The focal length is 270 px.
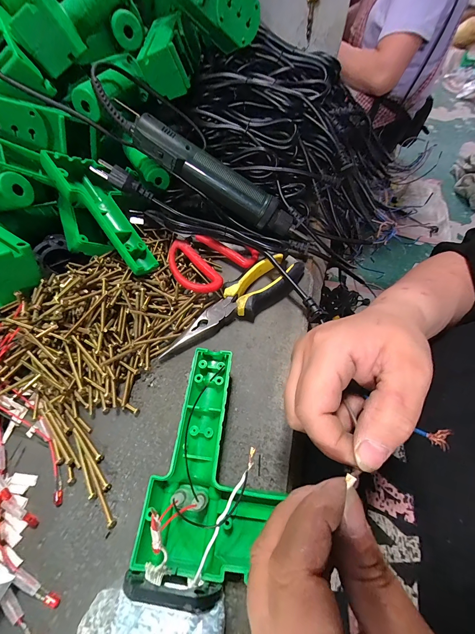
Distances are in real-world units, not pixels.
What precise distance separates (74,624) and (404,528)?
216 mm

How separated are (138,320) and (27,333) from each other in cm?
9.6

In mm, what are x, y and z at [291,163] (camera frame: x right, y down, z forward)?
(80, -225, 391)

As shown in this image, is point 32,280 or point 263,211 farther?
point 263,211

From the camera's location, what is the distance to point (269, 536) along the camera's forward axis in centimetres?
12.0

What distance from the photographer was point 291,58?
392 millimetres

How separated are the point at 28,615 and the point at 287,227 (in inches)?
16.03

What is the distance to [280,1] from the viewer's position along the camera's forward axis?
1.308 ft

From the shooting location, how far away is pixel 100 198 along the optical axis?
309 mm

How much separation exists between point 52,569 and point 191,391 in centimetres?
14.7

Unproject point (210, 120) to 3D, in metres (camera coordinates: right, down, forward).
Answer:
(-0.038, -0.279, 0.378)

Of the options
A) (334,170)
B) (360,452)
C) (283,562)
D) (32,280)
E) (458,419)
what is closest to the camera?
(283,562)

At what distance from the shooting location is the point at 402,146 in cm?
114.1

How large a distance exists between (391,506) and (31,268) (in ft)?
1.150

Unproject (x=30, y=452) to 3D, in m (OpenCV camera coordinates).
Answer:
(-0.175, 0.114, 0.225)

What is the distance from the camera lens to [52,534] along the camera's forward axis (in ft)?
0.634

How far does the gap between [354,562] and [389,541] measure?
8.1 centimetres

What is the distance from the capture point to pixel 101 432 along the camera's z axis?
0.751 ft

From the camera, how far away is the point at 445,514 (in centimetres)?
15.2

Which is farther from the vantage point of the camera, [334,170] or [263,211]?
[334,170]

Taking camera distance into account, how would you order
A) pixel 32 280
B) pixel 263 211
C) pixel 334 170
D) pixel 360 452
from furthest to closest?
pixel 334 170 > pixel 263 211 > pixel 32 280 > pixel 360 452

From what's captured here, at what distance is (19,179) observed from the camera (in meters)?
0.266

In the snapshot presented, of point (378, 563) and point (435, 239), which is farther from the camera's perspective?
point (435, 239)
